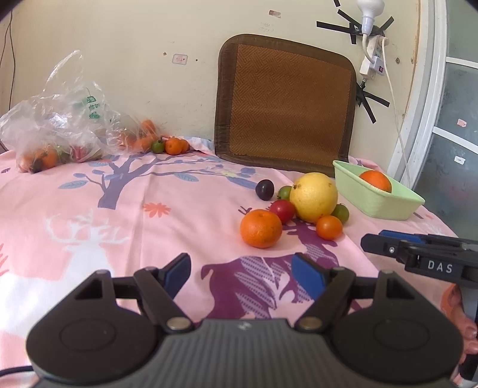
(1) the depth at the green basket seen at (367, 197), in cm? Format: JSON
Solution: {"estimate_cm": 33.3}
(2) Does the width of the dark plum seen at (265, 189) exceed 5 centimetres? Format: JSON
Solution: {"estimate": false}
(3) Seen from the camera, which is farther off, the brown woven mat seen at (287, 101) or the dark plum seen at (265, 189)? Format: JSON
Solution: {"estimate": "brown woven mat"}
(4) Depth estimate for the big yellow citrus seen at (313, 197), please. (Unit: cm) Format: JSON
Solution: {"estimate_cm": 25.2}
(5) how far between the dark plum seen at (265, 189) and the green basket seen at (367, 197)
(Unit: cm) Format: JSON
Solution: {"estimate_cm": 17.9}
